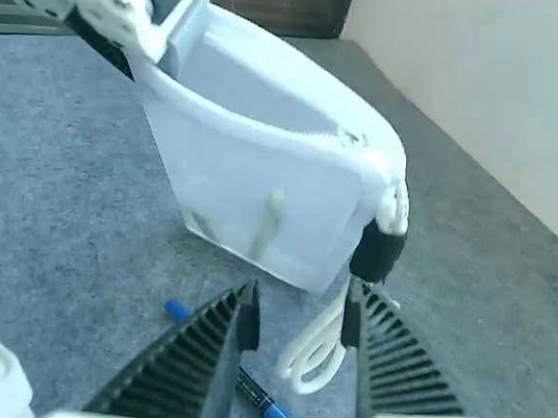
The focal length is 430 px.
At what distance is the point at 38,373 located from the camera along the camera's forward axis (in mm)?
258

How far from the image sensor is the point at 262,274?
33.9 centimetres

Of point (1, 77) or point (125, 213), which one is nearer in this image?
point (125, 213)

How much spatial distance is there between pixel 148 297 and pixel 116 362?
0.159 feet

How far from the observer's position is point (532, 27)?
0.47 metres

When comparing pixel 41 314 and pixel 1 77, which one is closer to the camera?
pixel 41 314

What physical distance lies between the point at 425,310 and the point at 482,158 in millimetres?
266

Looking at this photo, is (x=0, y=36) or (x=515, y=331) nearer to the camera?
(x=515, y=331)

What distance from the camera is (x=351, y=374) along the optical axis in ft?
0.98

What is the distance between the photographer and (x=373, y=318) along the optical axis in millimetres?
108

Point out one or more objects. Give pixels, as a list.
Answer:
- pouch (263, 162)

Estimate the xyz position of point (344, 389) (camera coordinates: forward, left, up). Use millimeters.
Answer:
(290, -44, -121)

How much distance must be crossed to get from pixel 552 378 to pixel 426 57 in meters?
0.43

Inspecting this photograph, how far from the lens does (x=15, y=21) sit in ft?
1.66

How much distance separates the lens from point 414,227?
41.9 cm

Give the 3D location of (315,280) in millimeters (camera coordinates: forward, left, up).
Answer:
(308, -26, -51)

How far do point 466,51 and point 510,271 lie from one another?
11.54 inches

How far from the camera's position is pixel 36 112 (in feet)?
1.35
